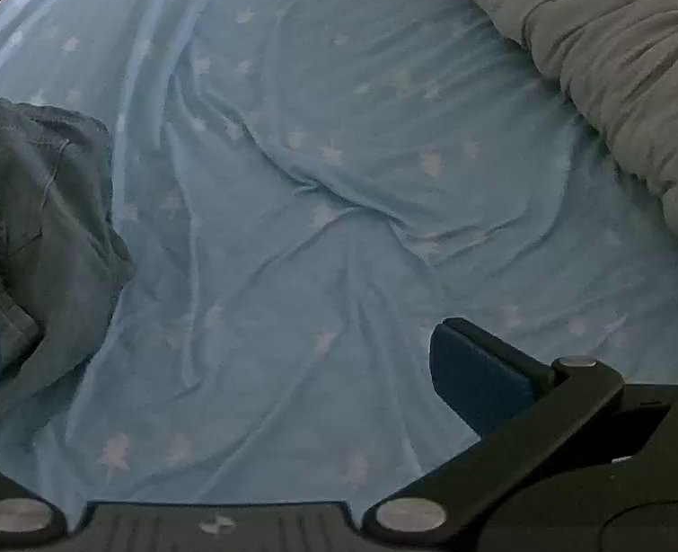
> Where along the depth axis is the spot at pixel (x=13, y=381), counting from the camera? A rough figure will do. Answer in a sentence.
The range from the camera to the spot at pixel (x=13, y=381) is 52 centimetres.
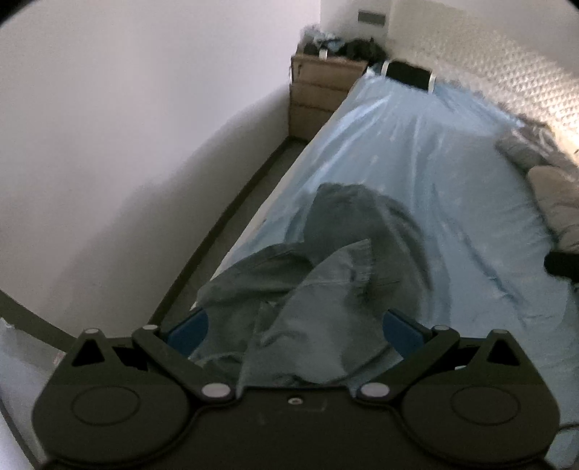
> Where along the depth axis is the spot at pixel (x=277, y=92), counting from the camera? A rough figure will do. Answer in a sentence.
The range from the camera to the spot at pixel (x=277, y=92) is 124 centimetres.
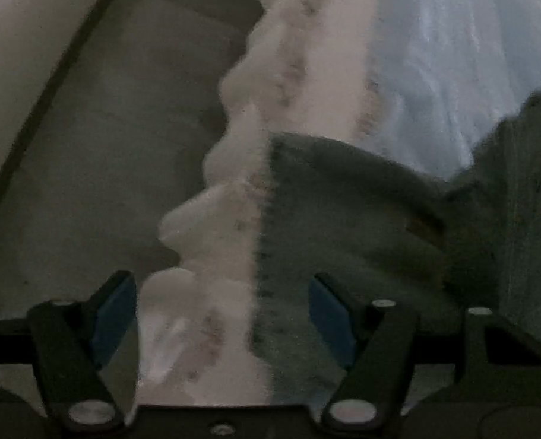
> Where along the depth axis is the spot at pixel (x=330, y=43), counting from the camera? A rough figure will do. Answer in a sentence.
The range from the camera to the spot at pixel (x=330, y=43) is 47 centimetres.
